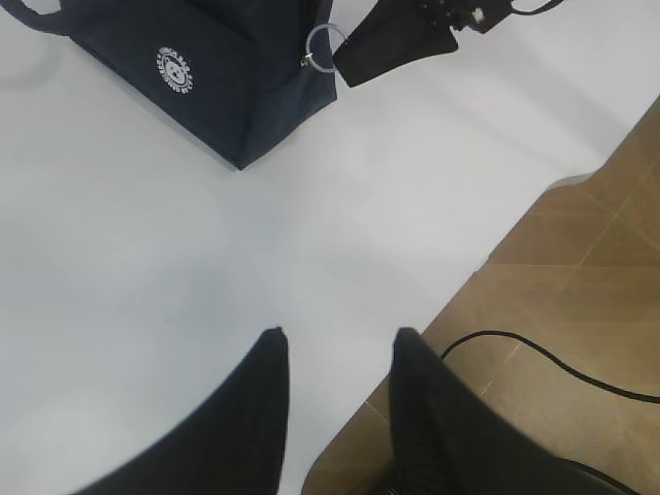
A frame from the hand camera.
i need the depth for the brown floor at <578, 259>
Give it in inches. Number only.
50.5
For the point at <528, 376> and the point at <38, 230>, which is farther from the camera?
point at <528, 376>
Which is at less depth: the point at <570, 339> or the point at <385, 322>?
point at <385, 322>
Of the two, the point at <398, 213> and the point at <74, 397>, which is closest to the camera?
point at <74, 397>
Tell me how far into the scene the point at <657, 362> sits, measured from the camera. Give it in inches. Number only.
47.2
Now find how far the point at <570, 339> is from the brown floor at <578, 259>. Give it in inches. Number only.
8.4
Straight-line distance, the point at <657, 362> to the point at <74, 397> in inches? Number only.
50.7
